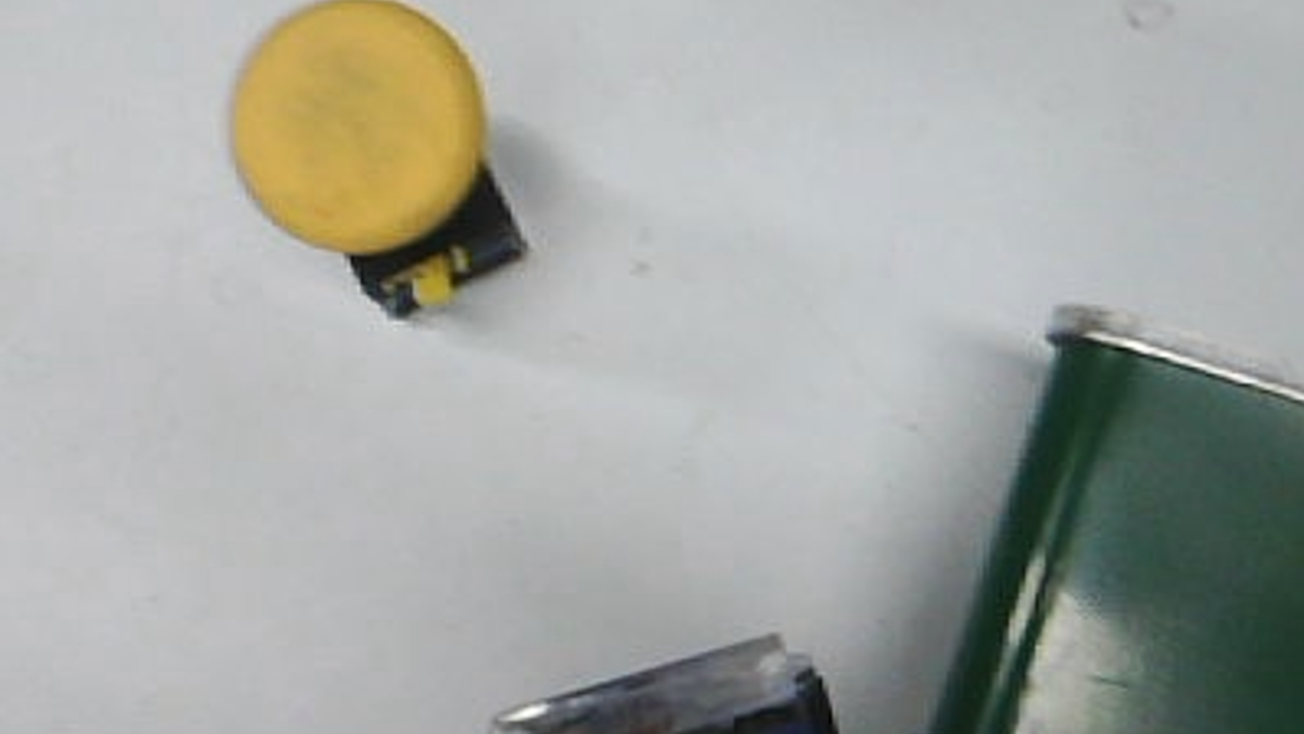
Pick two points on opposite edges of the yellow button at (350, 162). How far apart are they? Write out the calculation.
True size ≈ 3.7 cm
Opposite edges: (250, 192), (485, 122)
Size in pixels = √((485 - 250)² + (192 - 122)²) = 245 px
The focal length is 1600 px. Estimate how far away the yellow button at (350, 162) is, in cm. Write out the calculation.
Distance from the camera = focal length · true size / size in pixels = 1600 · 3.7 / 245 = 24.2 cm
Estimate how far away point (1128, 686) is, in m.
0.244
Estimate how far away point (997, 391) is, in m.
0.313
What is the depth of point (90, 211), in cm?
31.5
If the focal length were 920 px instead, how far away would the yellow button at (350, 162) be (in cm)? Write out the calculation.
Distance from the camera = focal length · true size / size in pixels = 920 · 3.7 / 245 = 13.9 cm
